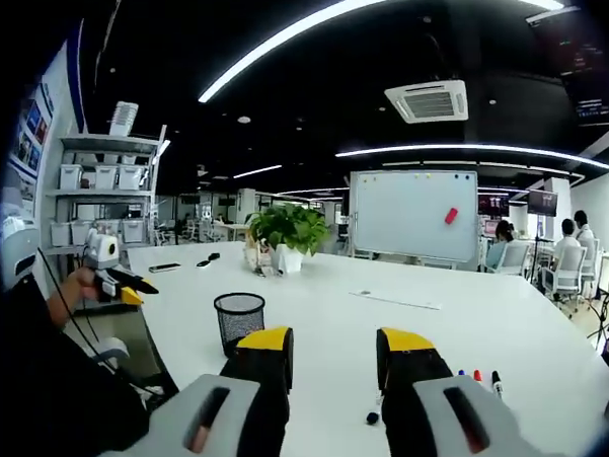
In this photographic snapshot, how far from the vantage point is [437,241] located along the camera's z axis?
120.3 centimetres

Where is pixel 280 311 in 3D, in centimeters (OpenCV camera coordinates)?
(-6.6, 21.3, 52.1)

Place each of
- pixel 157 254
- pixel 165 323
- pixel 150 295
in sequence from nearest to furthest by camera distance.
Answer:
pixel 165 323 → pixel 150 295 → pixel 157 254

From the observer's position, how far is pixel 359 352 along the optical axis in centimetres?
33.2

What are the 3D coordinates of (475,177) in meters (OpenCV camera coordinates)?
(1.076, -0.337, 1.009)

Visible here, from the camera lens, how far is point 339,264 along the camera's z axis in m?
1.11

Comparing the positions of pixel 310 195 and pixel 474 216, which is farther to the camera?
pixel 310 195

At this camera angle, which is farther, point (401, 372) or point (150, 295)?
point (150, 295)

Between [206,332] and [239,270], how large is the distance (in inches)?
22.68

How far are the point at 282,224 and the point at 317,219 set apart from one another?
17.1cm

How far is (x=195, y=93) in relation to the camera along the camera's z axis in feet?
7.78

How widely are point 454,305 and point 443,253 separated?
2.728ft

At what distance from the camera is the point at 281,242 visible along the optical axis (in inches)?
34.64

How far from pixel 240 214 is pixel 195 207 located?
1561 millimetres

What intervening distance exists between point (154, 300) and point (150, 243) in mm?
1725

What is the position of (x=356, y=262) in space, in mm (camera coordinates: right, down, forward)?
(295, 198, 1191)

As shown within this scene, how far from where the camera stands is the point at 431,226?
1228mm

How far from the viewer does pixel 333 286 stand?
746mm

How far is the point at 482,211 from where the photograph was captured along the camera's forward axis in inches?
95.06

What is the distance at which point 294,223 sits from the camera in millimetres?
865

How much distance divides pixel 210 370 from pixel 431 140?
4.37 m

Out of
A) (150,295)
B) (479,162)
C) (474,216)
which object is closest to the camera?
(150,295)
